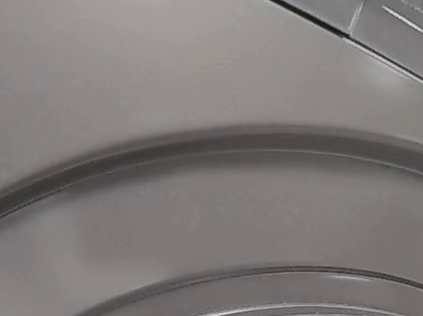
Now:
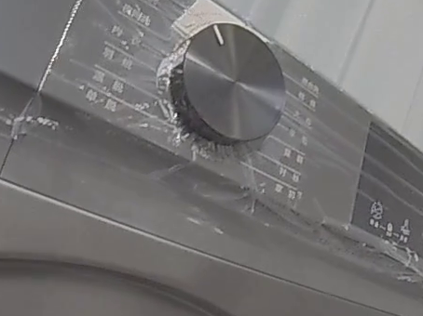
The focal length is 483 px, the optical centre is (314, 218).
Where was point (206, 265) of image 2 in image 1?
out of view
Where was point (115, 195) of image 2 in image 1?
out of view
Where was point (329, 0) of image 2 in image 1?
out of view
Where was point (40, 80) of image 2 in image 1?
out of view
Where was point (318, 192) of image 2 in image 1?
out of view
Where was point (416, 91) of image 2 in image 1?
out of view
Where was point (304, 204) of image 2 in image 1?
out of view
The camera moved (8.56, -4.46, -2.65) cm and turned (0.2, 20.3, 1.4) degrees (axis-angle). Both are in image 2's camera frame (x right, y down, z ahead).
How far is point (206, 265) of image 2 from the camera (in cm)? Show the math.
Same point in image 1: out of view, so can't triangulate
Estimated depth ≈ 25.2 cm
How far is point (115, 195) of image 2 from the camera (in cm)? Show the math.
Same point in image 1: out of view, so can't triangulate
Estimated depth ≈ 21.4 cm
